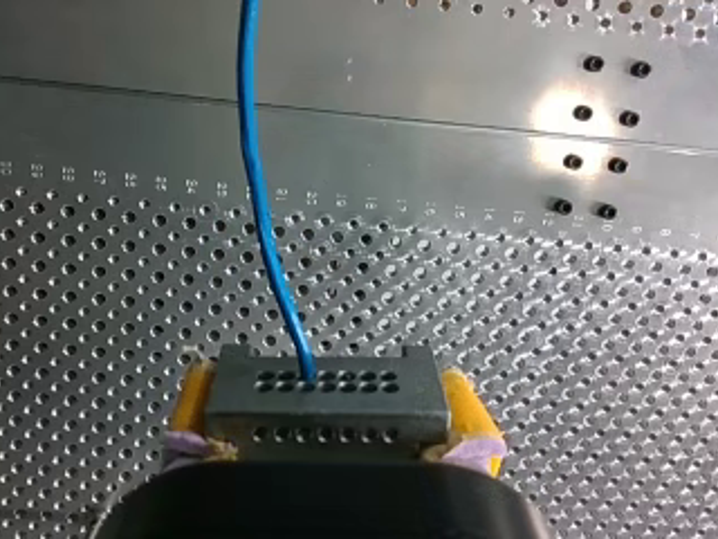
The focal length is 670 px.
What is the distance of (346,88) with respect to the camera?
0.430 m

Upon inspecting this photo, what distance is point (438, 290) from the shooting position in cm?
47.3

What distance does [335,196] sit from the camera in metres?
0.450

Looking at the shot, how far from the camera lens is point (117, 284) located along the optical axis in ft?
1.509

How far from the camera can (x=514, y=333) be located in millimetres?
486

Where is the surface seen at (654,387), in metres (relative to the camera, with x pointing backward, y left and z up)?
(-0.505, -0.214, -0.086)

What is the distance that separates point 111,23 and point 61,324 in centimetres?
20.4

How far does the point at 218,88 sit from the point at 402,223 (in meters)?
0.148

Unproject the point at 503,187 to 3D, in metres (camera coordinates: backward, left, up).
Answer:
(-0.455, -0.095, 0.054)

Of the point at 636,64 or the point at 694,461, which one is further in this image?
the point at 694,461

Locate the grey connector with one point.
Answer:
(324,389)

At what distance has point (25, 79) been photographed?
1.375ft

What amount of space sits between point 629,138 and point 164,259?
31.6 cm

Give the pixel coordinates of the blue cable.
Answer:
(261, 203)

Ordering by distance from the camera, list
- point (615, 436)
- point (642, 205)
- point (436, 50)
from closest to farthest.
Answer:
1. point (436, 50)
2. point (642, 205)
3. point (615, 436)

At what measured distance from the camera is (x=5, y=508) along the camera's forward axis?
1.644 feet

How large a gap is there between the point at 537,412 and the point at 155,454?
28.8cm

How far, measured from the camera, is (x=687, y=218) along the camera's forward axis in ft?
1.541

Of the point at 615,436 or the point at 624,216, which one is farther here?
the point at 615,436
